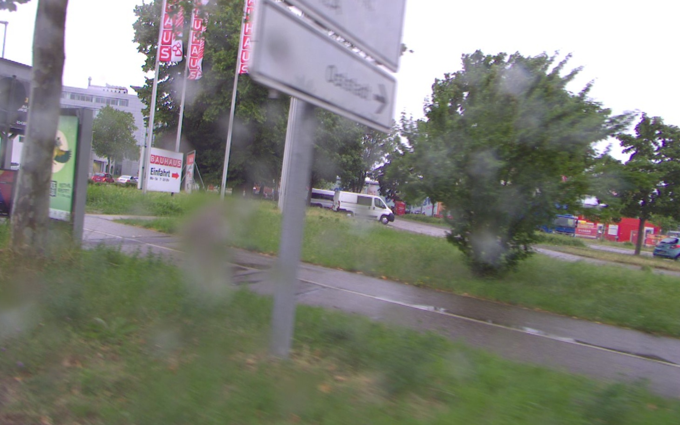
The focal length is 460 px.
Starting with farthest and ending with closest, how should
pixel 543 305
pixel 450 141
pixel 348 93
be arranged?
1. pixel 450 141
2. pixel 543 305
3. pixel 348 93

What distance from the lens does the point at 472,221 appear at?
10765mm

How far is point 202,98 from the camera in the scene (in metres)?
43.4

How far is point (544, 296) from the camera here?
350 inches

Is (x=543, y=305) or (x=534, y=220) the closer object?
(x=543, y=305)

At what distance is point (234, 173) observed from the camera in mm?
43090

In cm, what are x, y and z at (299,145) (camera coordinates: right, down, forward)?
(-30, -47, 336)

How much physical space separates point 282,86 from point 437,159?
6940 mm

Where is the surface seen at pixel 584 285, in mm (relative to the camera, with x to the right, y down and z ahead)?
(5429, 1580, 10850)

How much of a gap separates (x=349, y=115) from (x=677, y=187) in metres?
28.5

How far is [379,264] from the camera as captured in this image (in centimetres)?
1076

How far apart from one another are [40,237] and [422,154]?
22.5ft

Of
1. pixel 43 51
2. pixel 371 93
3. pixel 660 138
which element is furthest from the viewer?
pixel 660 138

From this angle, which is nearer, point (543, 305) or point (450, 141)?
point (543, 305)

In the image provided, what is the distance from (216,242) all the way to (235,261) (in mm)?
2201

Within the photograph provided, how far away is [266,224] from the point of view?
14579mm

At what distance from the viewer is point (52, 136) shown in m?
5.06

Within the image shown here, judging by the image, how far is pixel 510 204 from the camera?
389 inches

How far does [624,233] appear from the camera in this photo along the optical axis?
68904 mm

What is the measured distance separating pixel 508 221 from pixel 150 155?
16.0 meters

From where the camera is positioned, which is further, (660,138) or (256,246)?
(660,138)

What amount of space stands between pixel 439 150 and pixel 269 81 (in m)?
8.98

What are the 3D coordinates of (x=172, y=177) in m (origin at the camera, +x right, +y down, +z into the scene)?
(-8.50, -1.69, 22.69)
